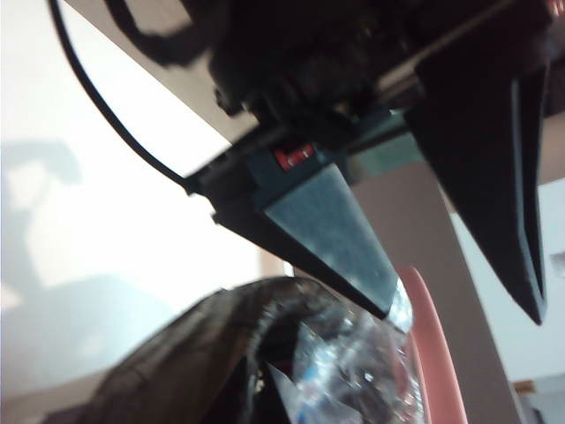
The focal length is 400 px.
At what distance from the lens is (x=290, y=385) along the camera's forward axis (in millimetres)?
209

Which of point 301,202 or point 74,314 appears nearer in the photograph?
point 301,202

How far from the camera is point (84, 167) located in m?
0.465

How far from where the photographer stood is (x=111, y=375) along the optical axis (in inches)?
7.69

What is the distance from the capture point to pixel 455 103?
0.274ft

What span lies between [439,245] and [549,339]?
5.416ft

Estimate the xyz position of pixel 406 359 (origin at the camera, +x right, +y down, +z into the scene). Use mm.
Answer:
(69, 86, 235)

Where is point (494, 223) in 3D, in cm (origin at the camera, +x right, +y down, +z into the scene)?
(5.1, 0.3, 10.0)

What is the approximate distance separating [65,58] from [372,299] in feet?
1.683

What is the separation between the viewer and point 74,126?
1.547 ft

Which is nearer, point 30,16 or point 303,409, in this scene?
point 303,409

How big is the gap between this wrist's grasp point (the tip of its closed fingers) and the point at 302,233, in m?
0.053

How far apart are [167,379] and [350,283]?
0.311 feet

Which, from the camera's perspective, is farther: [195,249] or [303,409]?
[195,249]

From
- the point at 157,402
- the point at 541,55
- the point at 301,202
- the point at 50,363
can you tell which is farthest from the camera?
the point at 50,363

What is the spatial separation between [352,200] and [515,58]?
0.087m

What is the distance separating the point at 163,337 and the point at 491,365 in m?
0.543

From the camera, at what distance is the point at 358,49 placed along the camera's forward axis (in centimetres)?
10.3

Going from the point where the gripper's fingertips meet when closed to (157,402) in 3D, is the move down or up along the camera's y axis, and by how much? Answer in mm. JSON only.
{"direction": "down", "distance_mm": 43}

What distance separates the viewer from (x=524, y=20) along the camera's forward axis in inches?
3.22

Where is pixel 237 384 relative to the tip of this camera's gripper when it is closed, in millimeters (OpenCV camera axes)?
(-2, 0, -10)

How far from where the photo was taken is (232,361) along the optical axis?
0.171 meters

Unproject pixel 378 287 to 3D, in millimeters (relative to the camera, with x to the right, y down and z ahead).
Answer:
(33, 28, 147)

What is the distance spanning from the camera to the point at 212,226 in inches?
26.12

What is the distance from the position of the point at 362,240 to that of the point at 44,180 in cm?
38.3

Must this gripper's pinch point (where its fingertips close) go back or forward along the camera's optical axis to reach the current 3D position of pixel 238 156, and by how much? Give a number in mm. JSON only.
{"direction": "forward", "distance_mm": 42}

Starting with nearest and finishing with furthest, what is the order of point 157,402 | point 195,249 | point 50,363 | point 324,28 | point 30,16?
point 324,28 < point 157,402 < point 50,363 < point 30,16 < point 195,249
